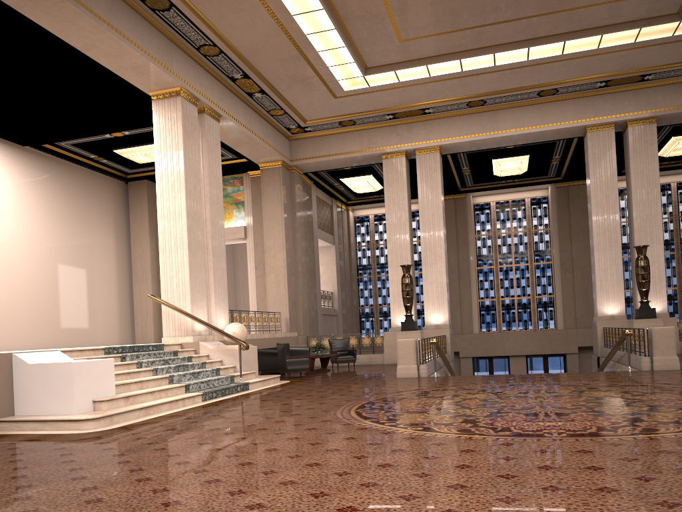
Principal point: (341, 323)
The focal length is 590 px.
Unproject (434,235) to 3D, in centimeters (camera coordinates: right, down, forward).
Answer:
(277, -262, 1738)

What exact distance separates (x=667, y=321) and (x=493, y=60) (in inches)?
318

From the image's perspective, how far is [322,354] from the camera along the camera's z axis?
49.8ft

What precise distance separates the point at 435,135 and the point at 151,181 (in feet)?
30.7

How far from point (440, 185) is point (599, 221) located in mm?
4515

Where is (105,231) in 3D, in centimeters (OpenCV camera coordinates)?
(-743, -289, 1853)

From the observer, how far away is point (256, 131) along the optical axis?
52.3ft

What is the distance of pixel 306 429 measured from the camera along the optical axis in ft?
20.4

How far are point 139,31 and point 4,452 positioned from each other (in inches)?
332

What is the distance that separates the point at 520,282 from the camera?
23.7m

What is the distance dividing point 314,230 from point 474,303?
292 inches

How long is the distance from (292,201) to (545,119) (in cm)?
777

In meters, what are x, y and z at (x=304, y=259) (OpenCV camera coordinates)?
(-1.20, -2.09, 19.02)

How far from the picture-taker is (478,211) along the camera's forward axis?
79.4ft

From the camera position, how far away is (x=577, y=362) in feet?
73.2

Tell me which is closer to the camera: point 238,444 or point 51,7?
point 238,444

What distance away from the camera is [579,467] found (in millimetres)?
4016

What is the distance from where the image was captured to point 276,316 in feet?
57.1

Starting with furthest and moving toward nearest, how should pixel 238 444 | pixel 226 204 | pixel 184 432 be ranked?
pixel 226 204 > pixel 184 432 > pixel 238 444

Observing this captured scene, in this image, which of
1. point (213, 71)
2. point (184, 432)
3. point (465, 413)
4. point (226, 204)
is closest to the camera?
point (184, 432)

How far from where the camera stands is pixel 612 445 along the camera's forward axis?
4658 mm

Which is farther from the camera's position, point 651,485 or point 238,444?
point 238,444

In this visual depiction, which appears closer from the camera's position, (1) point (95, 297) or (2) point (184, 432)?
(2) point (184, 432)
